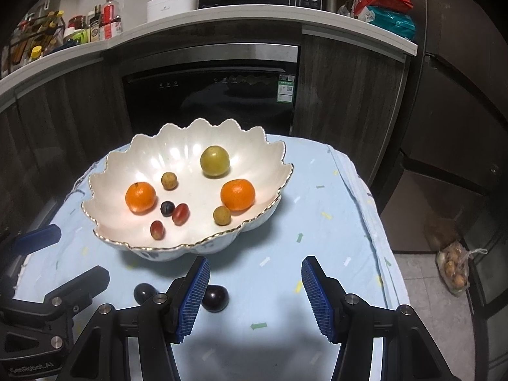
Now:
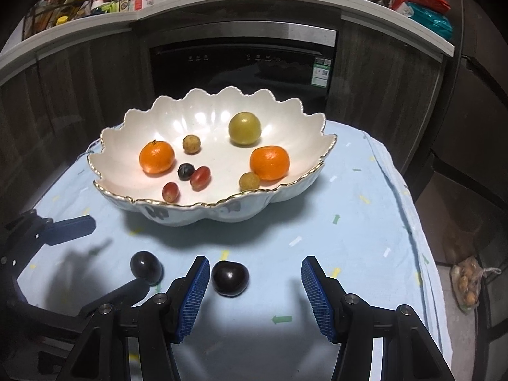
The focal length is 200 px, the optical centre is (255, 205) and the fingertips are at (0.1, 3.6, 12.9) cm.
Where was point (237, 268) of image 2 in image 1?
[218, 289]
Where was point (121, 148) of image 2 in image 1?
[108, 190]
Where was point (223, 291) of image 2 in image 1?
[209, 308]
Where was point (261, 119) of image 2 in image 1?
[229, 150]
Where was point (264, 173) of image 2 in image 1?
[233, 206]
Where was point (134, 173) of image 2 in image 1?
[122, 213]
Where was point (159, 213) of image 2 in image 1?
[151, 255]
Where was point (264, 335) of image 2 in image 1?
[246, 339]
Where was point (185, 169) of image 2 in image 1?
[166, 207]
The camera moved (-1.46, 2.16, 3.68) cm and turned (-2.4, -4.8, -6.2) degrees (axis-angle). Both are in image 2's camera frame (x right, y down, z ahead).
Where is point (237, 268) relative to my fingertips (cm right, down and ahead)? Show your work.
Same point in image 1: (218, 289)
Lens distortion: too large to triangulate
Estimated depth ~ 13.6 cm
Right of the camera = (x - centre x) * depth / focal length = (237 - 255) * 13.6 / 200 = -1.2 cm
Down from the camera = (y - centre y) * depth / focal length = (268 - 205) * 13.6 / 200 = 4.3 cm
Offset = (right, down, depth) - fingertips = (-1.2, 4.3, 13.6) - (0.1, 3.6, 12.9) = (-1.3, 0.7, 0.7) cm
Is that point where the fingertips would close? yes
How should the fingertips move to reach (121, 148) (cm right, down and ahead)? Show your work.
Same point in image 1: (108, 190)
Lens distortion: too large to triangulate
Estimated depth ~ 21.3 cm
Right of the camera ~ -17.7 cm
Down from the camera ~ -7.6 cm
Offset = (right, down, depth) - fingertips = (-17.7, -7.6, 21.3) - (0.1, 3.6, 12.9) = (-17.8, -11.2, 8.4) cm
Is that point where the fingertips would close? no
